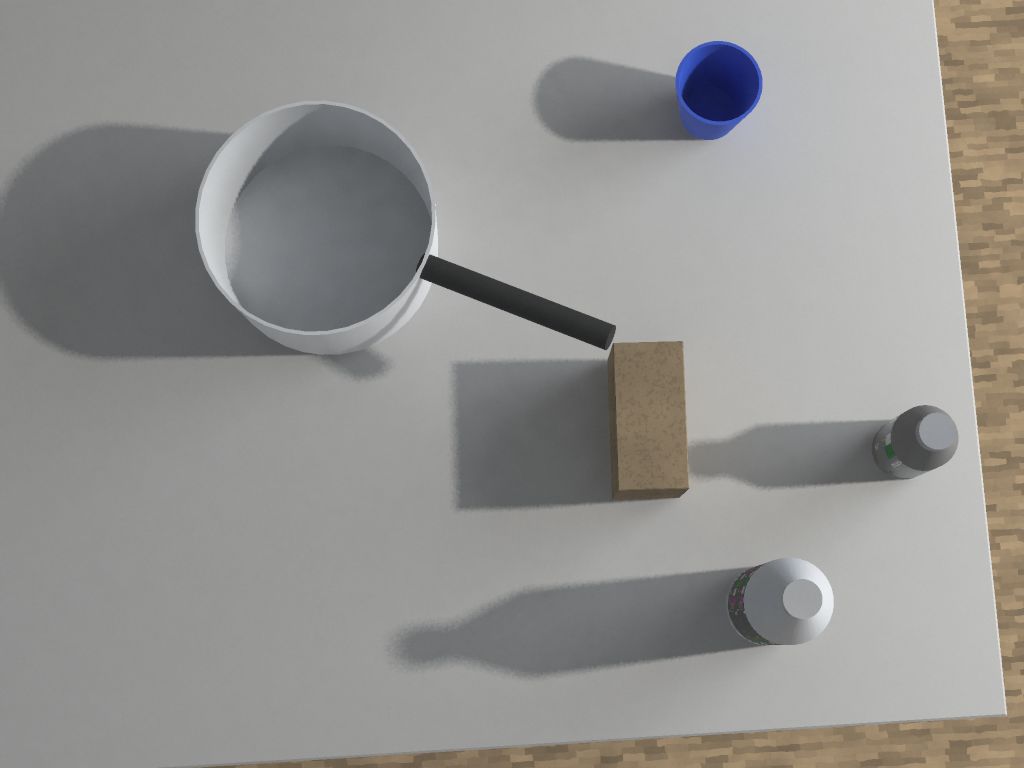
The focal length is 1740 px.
- Checking: how far is the cup @ [716, 88] from my camera right now, in feet?
- 5.2 feet
- Tell me the distance from the camera to the bottle @ [915, 442]. [feet]
- 4.7 feet
- Give me the range from the camera to the pot @ [338, 234]. [feet]
- 5.1 feet
- Find out if the surface at [325, 225] is farther than 4 feet from the camera
Return a boolean.
- true
- Tell me the distance between the bottle @ [915, 442] and the cup @ [716, 88]. [feet]
- 1.2 feet
